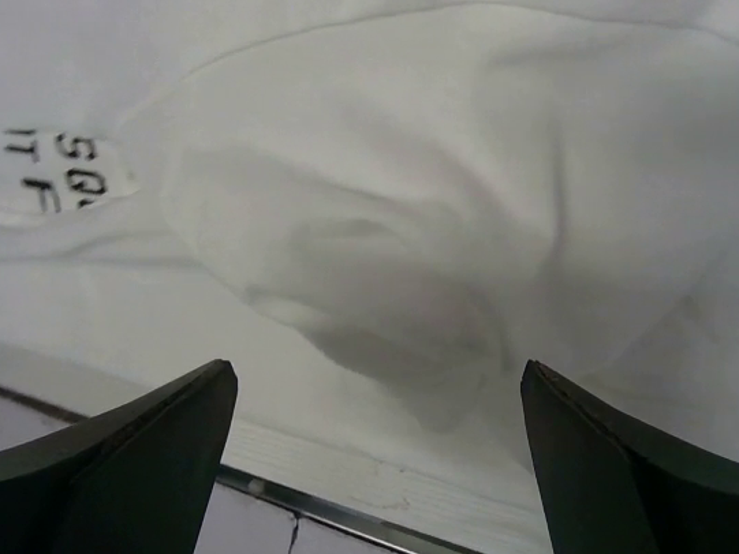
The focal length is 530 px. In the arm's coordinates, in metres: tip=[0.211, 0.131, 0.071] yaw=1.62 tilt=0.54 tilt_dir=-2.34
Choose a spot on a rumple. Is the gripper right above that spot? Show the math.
Rumple: pixel (374, 292)
Going straight down, the gripper lands at: (453, 282)
Offset right in the image: about -0.034 m
Offset up in the image: about -0.010 m
Image right, in the arm's axes = (cos(yaw), sin(yaw)) = (cos(1.62), sin(1.62)) = (-0.049, 0.999)
Image up, in the arm's axes = (-sin(yaw), cos(yaw)) = (-0.999, -0.049)
Move = offset right * image right + offset up * image up = -0.034 * (-0.049, 0.999) + (-0.010) * (-0.999, -0.049) = (0.012, -0.033) m
New position = tip + move = (0.211, 0.131) + (0.012, -0.033) = (0.223, 0.098) m
Distance to move = sqrt(0.012^2 + (-0.033)^2) = 0.035 m
Lined up (within 0.02 m)? 0.035 >= 0.02, so no
